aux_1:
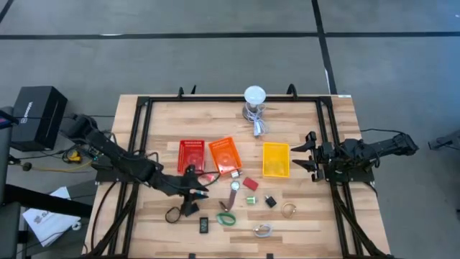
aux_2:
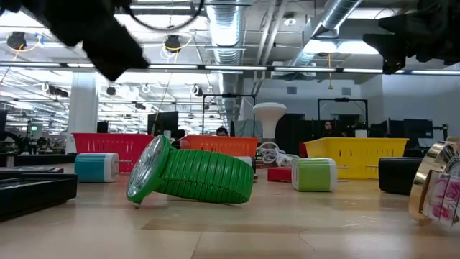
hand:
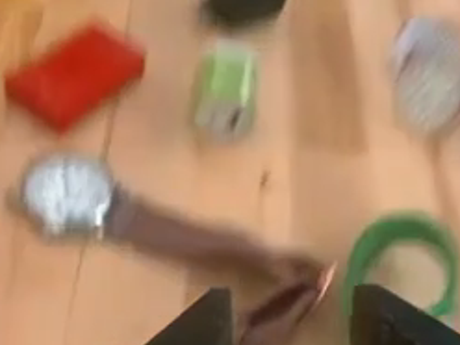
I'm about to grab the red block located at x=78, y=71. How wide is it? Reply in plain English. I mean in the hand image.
The real width of the red block located at x=78, y=71 is roughly 39 mm.
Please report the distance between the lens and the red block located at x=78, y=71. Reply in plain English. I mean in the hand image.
Seen from the camera, the red block located at x=78, y=71 lies at a depth of 282 mm.
